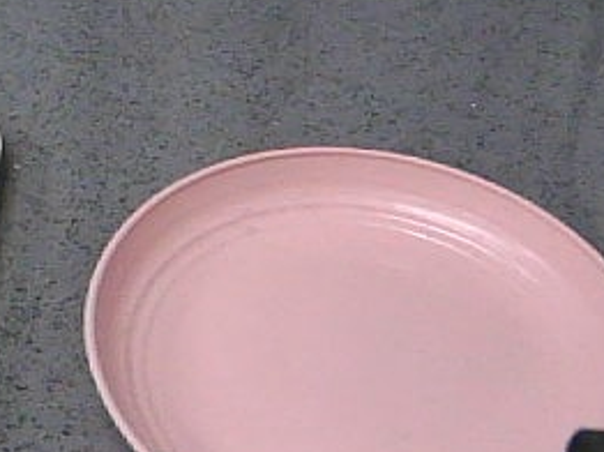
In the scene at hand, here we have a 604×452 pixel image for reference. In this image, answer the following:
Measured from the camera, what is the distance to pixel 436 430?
0.389m

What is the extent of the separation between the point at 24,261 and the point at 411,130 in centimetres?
19.5

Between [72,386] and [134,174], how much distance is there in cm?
12.3

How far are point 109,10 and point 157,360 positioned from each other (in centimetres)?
25.7

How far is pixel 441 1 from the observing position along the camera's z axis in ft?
2.080

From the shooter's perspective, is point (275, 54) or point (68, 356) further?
point (275, 54)

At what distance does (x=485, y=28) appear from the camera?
0.617 metres

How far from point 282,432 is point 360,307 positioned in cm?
6.7

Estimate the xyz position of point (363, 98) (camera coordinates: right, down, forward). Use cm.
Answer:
(2.9, -6.1, 55.1)

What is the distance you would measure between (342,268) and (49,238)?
11.6cm

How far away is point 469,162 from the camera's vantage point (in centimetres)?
52.1

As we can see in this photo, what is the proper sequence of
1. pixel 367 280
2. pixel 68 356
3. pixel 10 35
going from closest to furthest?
pixel 68 356, pixel 367 280, pixel 10 35

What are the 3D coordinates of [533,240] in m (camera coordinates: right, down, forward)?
(0.089, 0.006, 0.449)

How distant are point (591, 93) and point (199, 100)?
7.68 inches

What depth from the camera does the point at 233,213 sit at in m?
0.448

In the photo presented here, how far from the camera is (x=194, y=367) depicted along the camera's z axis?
396mm

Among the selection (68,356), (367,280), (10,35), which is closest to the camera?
(68,356)

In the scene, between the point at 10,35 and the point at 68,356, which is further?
the point at 10,35

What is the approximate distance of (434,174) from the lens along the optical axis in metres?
0.467

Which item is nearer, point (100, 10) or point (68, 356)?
point (68, 356)

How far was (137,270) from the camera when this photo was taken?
41.3 centimetres

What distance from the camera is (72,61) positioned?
54.8 cm

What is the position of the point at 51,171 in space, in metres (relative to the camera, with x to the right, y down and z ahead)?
(-0.107, -0.023, 0.481)
